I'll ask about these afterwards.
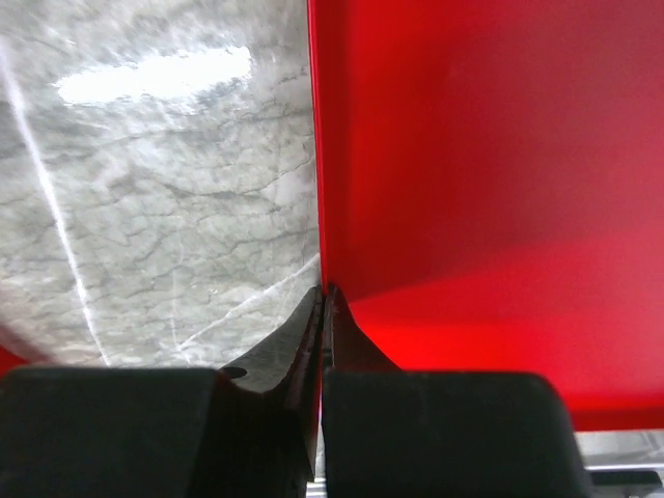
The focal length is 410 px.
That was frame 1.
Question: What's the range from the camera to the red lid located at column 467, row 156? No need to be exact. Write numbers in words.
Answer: Eleven centimetres

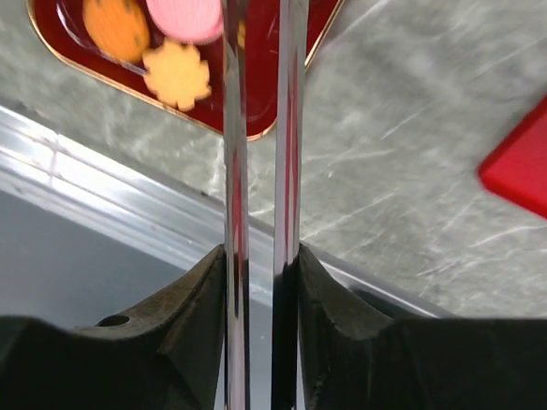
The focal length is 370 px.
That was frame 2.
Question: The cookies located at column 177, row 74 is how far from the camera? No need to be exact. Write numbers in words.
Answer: Twenty-four centimetres

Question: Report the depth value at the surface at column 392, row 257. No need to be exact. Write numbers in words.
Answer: Thirty-four centimetres

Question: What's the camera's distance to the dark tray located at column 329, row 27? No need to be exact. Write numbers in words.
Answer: Twenty-two centimetres

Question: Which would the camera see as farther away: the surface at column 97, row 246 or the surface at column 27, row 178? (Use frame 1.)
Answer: The surface at column 97, row 246

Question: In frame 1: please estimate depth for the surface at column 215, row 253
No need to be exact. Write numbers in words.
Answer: Fourteen centimetres

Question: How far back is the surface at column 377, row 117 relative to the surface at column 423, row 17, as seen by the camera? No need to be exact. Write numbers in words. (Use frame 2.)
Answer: Four centimetres

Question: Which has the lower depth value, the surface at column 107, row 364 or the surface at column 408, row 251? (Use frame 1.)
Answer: The surface at column 408, row 251

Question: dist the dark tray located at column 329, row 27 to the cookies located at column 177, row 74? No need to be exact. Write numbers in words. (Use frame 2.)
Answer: Ten centimetres

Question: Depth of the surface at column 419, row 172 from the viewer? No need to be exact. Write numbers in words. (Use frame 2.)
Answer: Twenty-eight centimetres

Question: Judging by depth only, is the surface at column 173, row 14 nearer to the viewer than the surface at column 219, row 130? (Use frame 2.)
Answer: Yes

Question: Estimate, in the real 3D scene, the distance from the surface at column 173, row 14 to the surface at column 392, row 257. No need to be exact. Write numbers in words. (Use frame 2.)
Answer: Twenty-seven centimetres

